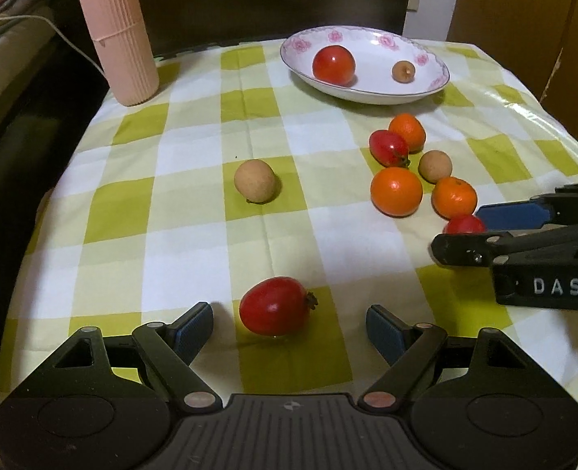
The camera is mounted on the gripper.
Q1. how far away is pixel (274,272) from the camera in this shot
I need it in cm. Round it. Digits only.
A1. 18

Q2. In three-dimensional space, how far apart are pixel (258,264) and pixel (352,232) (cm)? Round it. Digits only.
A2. 6

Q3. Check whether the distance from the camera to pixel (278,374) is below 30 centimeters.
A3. Yes

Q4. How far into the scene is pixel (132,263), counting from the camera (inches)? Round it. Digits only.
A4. 7

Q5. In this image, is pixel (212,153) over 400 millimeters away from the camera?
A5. No

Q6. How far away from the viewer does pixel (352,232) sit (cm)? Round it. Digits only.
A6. 20

